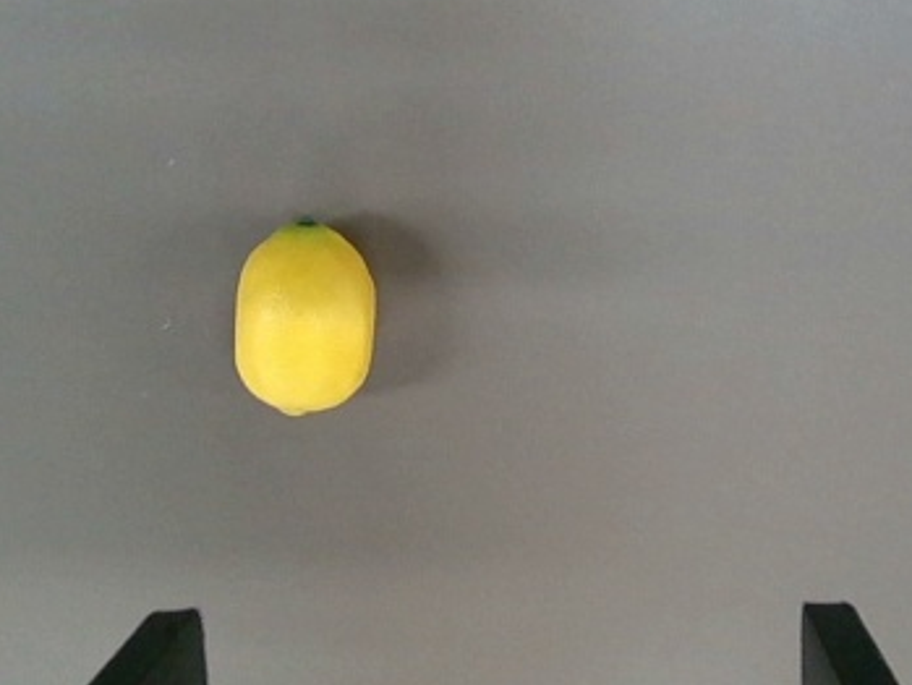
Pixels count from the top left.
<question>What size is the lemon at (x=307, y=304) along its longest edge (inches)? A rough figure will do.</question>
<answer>about 3 in</answer>
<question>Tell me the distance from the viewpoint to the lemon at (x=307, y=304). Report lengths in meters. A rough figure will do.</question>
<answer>about 0.43 m</answer>
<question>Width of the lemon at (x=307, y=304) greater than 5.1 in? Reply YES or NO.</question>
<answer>NO</answer>
